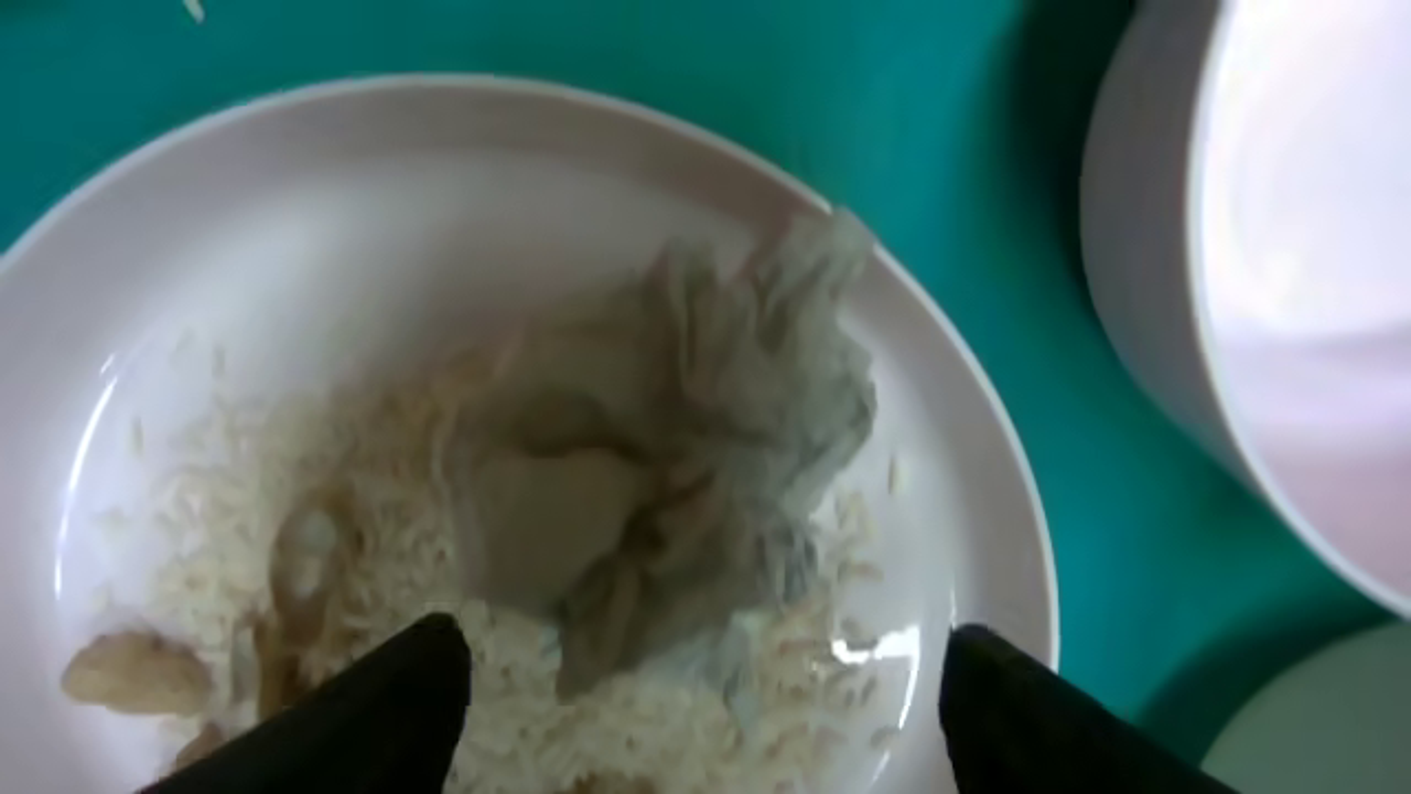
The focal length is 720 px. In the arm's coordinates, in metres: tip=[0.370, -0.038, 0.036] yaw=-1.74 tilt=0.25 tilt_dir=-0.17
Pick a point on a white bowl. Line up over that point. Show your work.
White bowl: pixel (340, 230)
Going straight down, the gripper lands at: (702, 546)
Offset right in the image ≈ -0.059 m
Offset up in the image ≈ 0.055 m
Image right, in the arm's axes = (cos(yaw), sin(yaw)) = (cos(-1.74), sin(-1.74)) = (-0.168, -0.986)
Image up, in the arm's axes = (-sin(yaw), cos(yaw)) = (0.986, -0.168)
Move = offset right × image right + offset up × image up = -0.059 × (-0.168, -0.986) + 0.055 × (0.986, -0.168) = (0.064, 0.049) m
Goal = tip + move = (0.370, -0.038) + (0.064, 0.049) = (0.434, 0.011) m
Distance to move = √(0.064² + 0.049²) = 0.081 m
Already lined up (within 0.02 m)? 0.081 ≥ 0.02, so no
